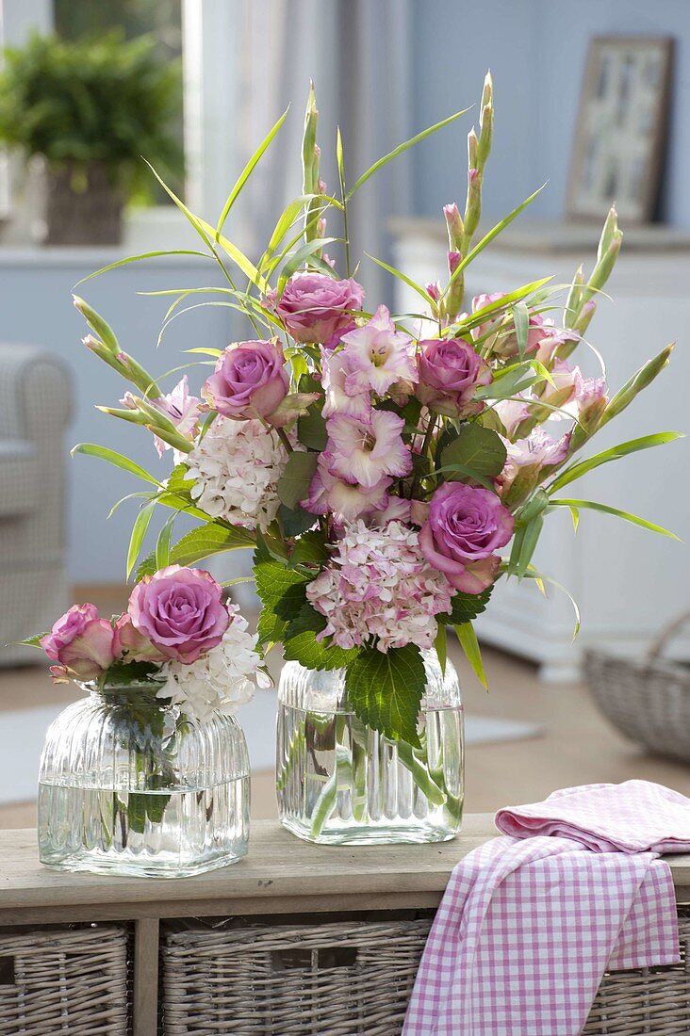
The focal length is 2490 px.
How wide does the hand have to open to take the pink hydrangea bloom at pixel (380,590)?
approx. 0.10 m
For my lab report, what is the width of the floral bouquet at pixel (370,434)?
approx. 0.47 m
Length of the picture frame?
approx. 0.37 m
